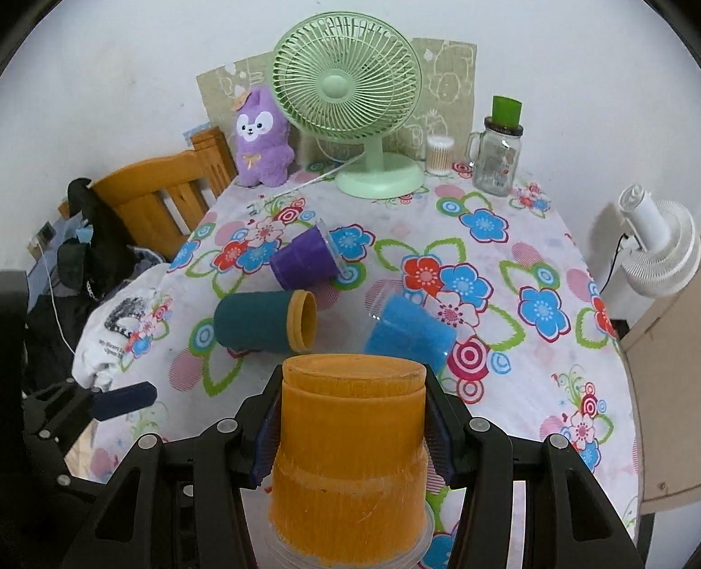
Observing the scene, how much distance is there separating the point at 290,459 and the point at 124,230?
43.71 inches

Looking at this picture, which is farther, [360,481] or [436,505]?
[436,505]

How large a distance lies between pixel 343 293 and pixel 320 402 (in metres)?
0.269

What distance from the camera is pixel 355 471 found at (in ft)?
0.236

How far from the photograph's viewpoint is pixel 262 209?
500mm

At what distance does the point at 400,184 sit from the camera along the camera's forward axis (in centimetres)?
47.6

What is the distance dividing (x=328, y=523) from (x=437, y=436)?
47 millimetres

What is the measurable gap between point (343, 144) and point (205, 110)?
353mm

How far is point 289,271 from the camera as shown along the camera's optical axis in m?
0.322

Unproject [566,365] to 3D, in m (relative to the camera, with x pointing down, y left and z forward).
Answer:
(0.090, -0.250, 0.241)

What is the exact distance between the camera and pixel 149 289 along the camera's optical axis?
57.2cm

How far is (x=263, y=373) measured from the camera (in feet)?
0.939

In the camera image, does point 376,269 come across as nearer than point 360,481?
No

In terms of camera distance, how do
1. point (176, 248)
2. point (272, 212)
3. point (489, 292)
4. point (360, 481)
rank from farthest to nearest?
point (176, 248), point (272, 212), point (489, 292), point (360, 481)

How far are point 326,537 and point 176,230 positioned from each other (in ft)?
3.158

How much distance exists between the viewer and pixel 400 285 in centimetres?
34.4

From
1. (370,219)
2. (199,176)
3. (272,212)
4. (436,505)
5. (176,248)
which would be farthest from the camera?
(176,248)

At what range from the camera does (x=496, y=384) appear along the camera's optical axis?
24.6 cm

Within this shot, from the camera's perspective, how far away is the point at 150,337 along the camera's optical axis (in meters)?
0.335

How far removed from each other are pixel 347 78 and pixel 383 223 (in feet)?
0.746

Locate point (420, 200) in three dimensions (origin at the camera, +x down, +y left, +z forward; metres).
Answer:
(-0.147, -0.121, 0.461)

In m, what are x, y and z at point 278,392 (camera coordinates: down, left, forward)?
(0.039, 0.026, 0.093)

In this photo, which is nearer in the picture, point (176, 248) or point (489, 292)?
point (489, 292)
